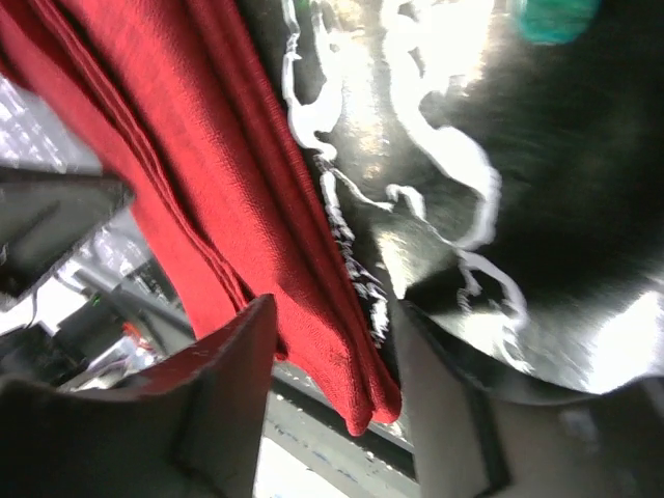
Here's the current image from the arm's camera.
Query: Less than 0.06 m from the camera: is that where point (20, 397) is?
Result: yes
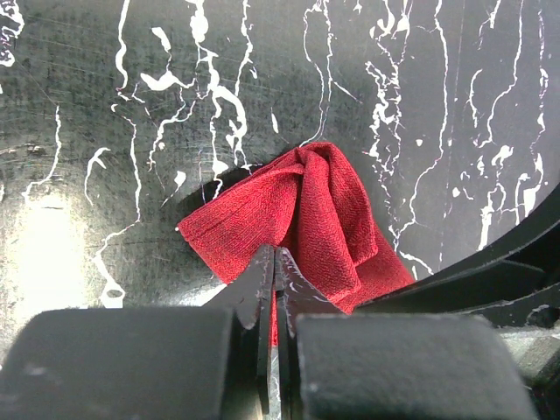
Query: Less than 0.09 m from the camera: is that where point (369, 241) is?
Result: no
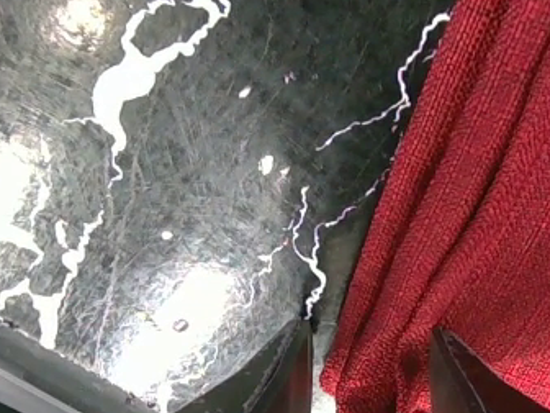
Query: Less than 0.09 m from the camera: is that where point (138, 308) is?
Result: no
